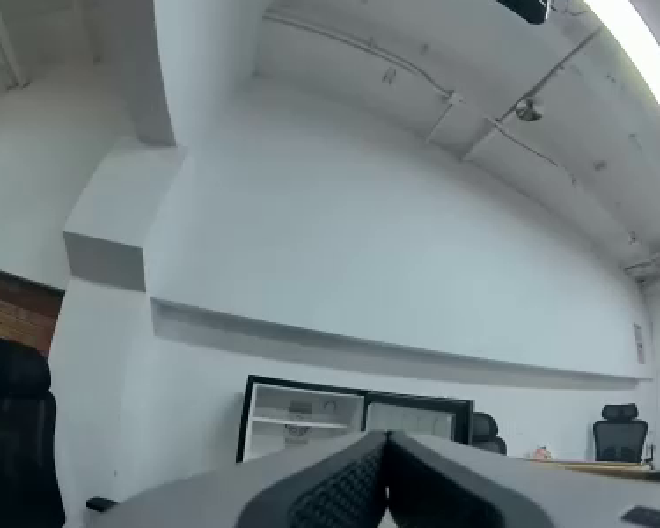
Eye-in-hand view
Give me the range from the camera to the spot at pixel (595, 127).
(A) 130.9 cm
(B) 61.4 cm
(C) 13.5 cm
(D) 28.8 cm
A
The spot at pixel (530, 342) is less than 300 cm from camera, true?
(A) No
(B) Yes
B
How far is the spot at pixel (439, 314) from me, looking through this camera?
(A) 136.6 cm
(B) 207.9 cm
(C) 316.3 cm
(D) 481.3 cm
A
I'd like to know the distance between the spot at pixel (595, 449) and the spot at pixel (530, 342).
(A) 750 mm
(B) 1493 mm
B
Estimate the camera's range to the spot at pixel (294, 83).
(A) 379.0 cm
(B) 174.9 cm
B
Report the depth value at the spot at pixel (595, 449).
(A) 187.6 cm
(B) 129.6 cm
B
